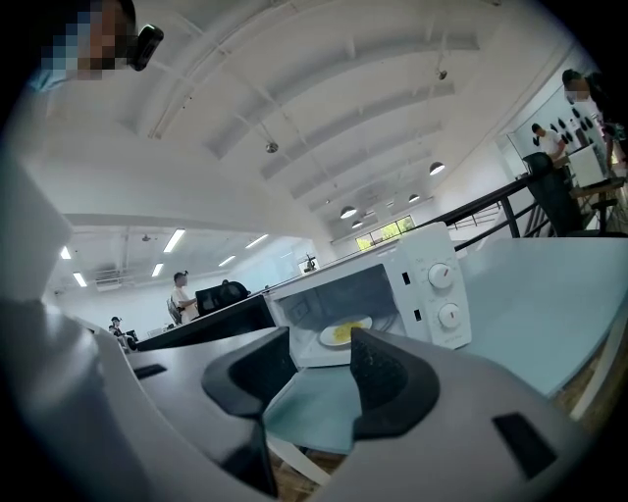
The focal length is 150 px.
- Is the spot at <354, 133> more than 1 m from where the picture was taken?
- yes
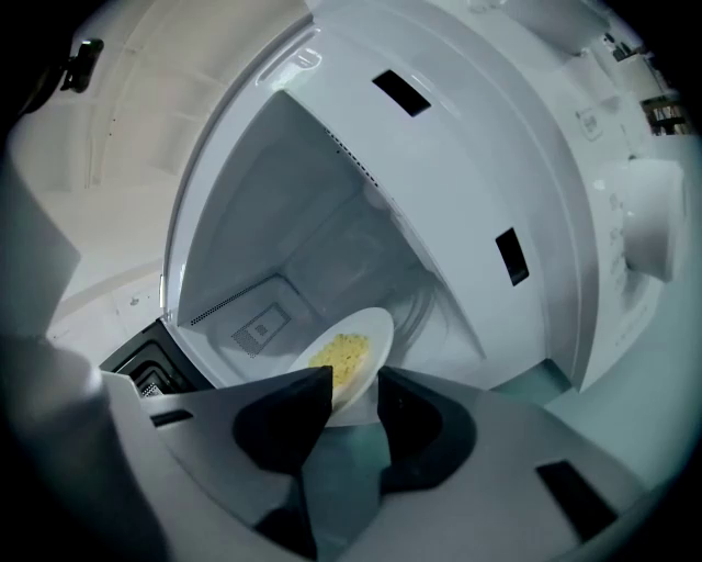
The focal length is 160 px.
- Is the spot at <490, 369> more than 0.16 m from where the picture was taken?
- no
